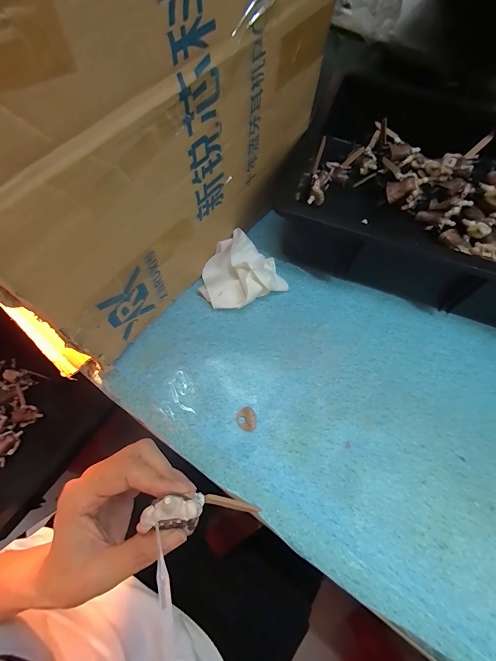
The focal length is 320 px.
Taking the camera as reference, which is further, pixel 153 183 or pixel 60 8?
pixel 153 183

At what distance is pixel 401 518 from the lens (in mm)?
306

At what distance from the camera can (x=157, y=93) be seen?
193 millimetres

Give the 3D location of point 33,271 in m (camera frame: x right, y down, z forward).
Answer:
(-0.131, -0.036, 0.193)

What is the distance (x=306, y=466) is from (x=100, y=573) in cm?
20.1

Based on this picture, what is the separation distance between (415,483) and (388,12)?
31.84 inches

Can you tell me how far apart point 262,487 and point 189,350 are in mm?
164

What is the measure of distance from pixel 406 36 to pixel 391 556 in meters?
0.96

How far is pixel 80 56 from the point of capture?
152 millimetres

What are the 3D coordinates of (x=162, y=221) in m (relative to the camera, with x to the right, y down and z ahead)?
(-0.073, -0.092, 0.267)

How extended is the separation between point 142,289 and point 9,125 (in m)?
0.17

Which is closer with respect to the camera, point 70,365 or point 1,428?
point 70,365

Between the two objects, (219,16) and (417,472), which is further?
(417,472)

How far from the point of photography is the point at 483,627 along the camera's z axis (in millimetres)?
274

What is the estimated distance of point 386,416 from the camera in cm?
34.3

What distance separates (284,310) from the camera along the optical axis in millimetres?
394

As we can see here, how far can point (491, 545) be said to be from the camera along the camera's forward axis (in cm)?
29.6

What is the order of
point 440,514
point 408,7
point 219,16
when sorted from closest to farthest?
point 219,16
point 440,514
point 408,7

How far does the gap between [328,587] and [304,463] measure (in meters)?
0.85

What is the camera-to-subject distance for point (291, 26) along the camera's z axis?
0.25 metres

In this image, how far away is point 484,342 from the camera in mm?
380

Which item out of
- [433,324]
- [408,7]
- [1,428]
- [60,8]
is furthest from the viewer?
[408,7]

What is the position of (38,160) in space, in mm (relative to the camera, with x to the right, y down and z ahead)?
(-108, -88, 163)
